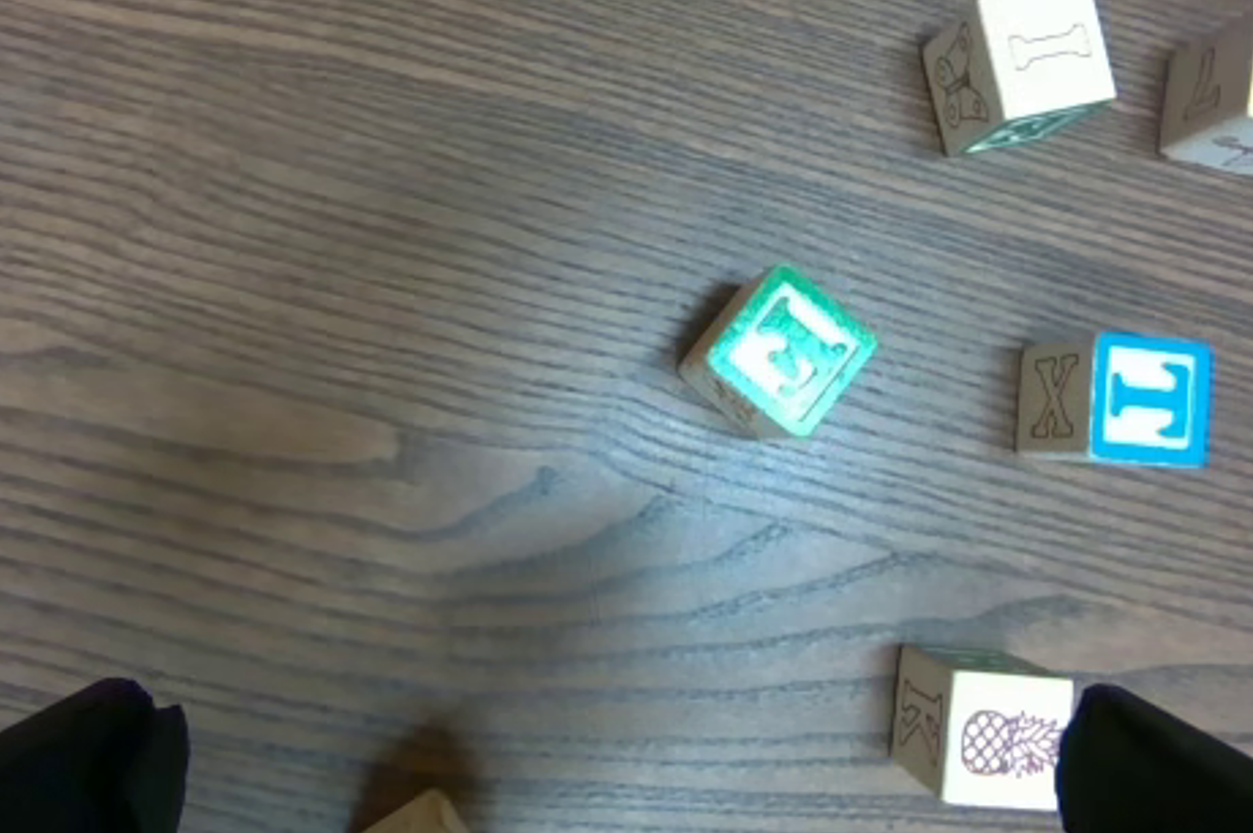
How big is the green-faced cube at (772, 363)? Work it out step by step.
Real size ≈ 3.5 cm
Opposite edges: (731, 415), (827, 297)
Size in the image = sqrt((827 - 731)^2 + (415 - 297)^2) = 152 px
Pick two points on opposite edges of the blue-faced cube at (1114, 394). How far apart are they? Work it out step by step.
Real size ≈ 3.1 cm
Opposite edges: (1110, 462), (1119, 334)
Size in the image = sqrt((1119 - 1110)^2 + (462 - 334)^2) = 128 px
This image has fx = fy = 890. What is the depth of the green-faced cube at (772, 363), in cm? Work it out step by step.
Depth = focal length * real size / size in the image = 890 * 3.5 / 152 = 20.5 cm
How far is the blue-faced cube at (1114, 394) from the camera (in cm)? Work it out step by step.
Depth = focal length * real size / size in the image = 890 * 3.1 / 128 = 21.6 cm
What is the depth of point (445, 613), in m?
0.22
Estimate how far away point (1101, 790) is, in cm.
8.7
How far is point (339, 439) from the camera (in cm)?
22.1
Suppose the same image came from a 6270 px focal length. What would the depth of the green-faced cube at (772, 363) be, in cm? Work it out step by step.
Depth = focal length * real size / size in the image = 6270 * 3.5 / 152 = 144.4 cm
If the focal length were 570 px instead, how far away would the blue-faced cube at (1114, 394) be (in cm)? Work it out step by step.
Depth = focal length * real size / size in the image = 570 * 3.1 / 128 = 13.8 cm
